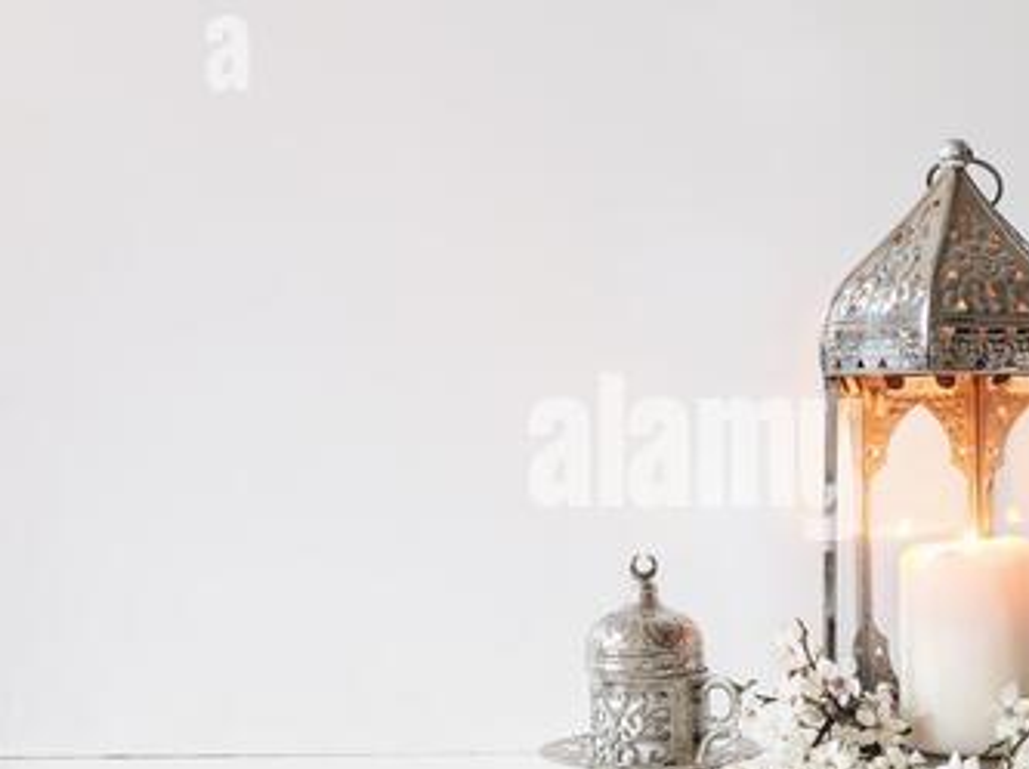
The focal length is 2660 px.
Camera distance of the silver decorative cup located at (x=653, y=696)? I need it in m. I'd estimate 1.351 m.
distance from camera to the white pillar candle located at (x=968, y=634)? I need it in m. The camera is 1.330 m from the white pillar candle located at (x=968, y=634).
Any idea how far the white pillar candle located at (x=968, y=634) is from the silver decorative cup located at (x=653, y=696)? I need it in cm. They're about 16.3 cm apart.
